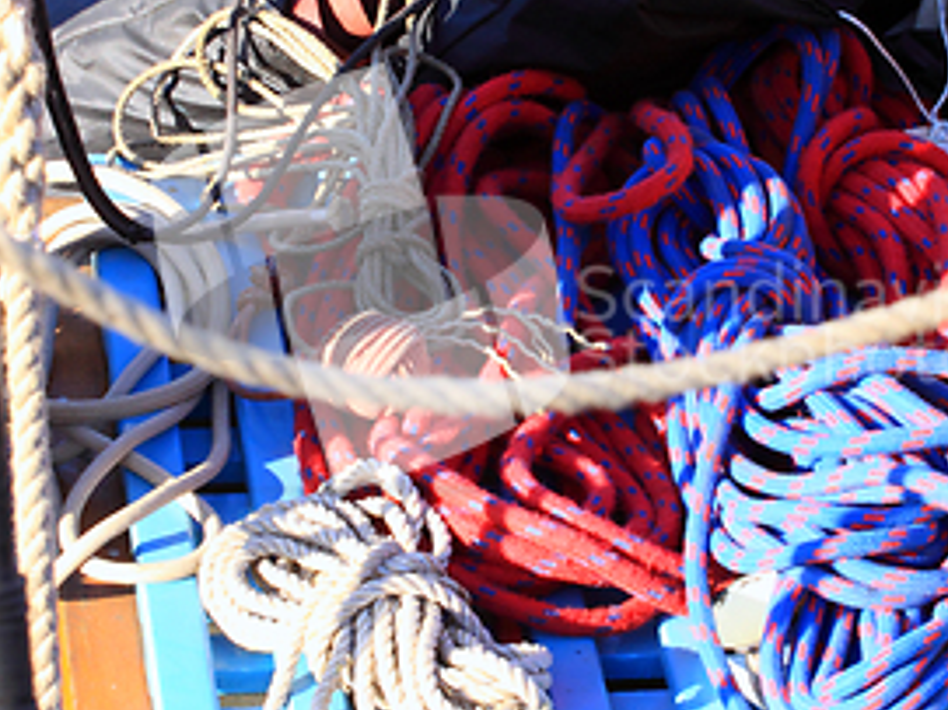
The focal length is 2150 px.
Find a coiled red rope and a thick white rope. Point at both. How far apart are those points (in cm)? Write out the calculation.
Coiled red rope: at (634, 169), depth ≈ 159.9 cm
Thick white rope: at (15, 204), depth ≈ 97.4 cm
Gap in the image plane ≈ 30.2 cm
Depth gap = 159.9 - 97.4 = 62.5 cm
Total distance = √(gap in the image plane² + depth gap²) = √(30.2² + 62.5²) = 69.4 cm
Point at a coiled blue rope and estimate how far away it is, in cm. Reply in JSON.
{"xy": [841, 466], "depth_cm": 135.8}
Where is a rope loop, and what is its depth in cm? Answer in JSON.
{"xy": [386, 641], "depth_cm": 129.3}
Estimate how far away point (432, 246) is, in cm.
150.8
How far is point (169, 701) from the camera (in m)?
1.304
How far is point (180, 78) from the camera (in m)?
1.673
